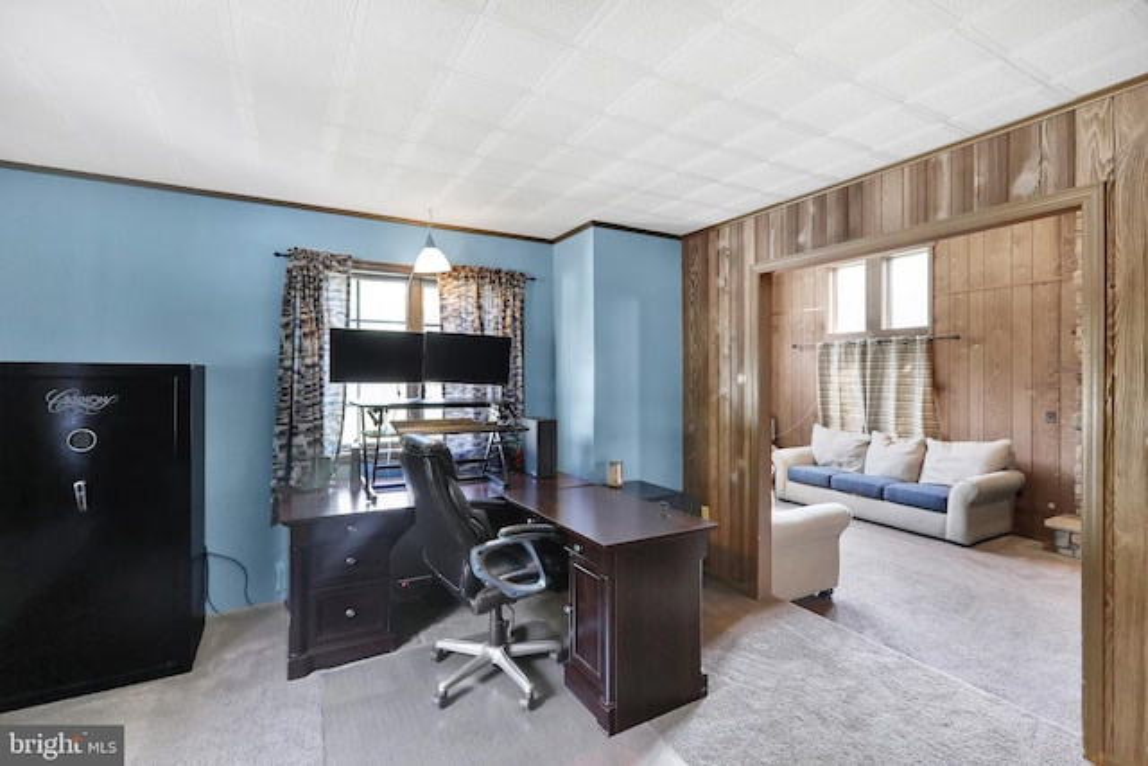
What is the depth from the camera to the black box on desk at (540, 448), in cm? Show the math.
Opposite edges: (539, 417), (539, 478)
Physical size across the line of sight ≈ 40.1 cm
Size in the image = 478 - 417 = 61 px
Focal length ≈ 520 px
Depth = focal length * physical size / size in the image = 520 * 40.1 / 61 = 341.8 cm
